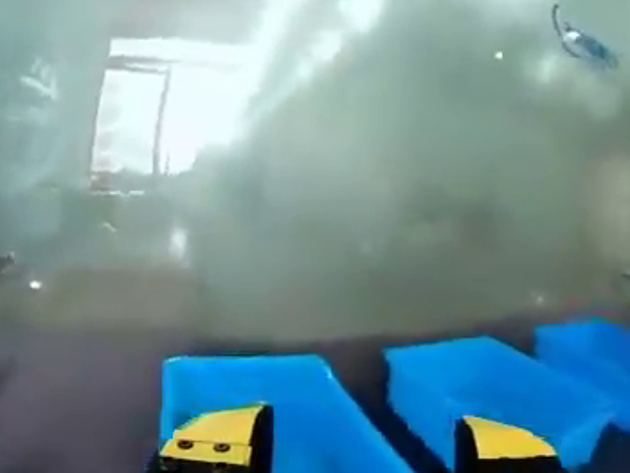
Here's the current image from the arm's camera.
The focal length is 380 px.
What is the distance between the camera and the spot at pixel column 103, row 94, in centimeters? approx. 34.9 centimeters
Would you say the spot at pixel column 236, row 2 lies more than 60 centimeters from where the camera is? no
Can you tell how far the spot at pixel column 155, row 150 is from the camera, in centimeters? approx. 37.9 centimeters
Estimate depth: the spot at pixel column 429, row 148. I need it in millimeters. approx. 466 millimeters
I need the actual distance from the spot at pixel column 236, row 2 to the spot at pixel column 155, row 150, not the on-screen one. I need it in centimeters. approx. 18.6 centimeters
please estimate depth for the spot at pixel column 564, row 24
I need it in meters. approx. 0.500 meters
